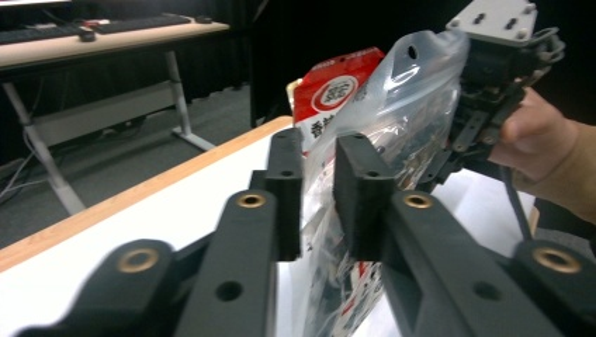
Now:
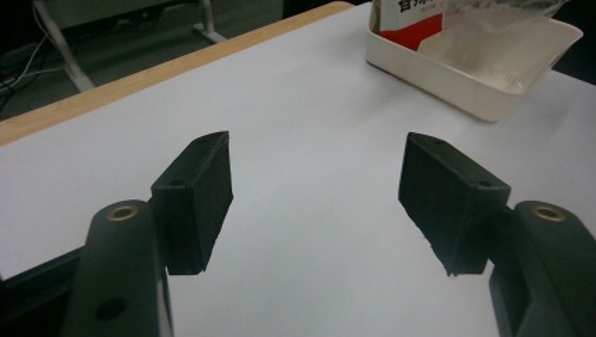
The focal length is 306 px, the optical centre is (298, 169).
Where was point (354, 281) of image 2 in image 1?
out of view
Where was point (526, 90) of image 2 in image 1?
hidden
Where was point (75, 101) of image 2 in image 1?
[46, 234]
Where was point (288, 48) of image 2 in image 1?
[235, 167]
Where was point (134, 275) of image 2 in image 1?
on the gripper
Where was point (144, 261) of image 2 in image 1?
on the gripper
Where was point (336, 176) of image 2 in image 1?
hidden
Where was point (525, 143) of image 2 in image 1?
hidden
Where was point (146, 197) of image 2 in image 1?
hidden
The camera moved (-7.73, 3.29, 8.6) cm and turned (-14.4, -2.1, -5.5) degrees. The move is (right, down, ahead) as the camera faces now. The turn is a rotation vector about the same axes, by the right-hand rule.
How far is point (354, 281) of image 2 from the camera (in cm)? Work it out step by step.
Match in image 1: out of view, so can't triangulate
Depth ≈ 24.3 cm
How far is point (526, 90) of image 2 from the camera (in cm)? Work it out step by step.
Match in image 1: hidden, so can't triangulate
Depth ≈ 34.4 cm
